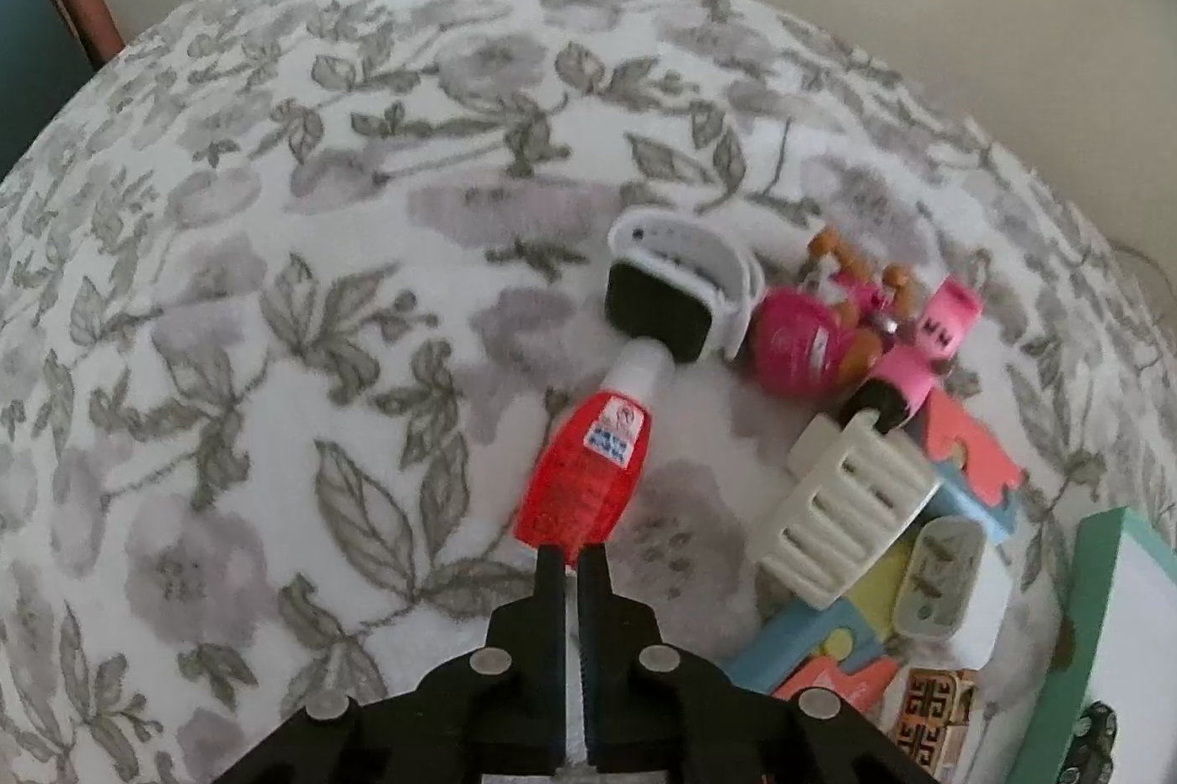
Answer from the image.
[request] Which piece, right or left, would the white smartwatch land in if the picture were sliced top to bottom at a point between the white smartwatch and the pink figure toy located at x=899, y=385?
[reply] left
[request] A curtain drawn across the picture starting from the left side would cover which first, the white smartwatch or the pink figure toy?
[reply] the white smartwatch
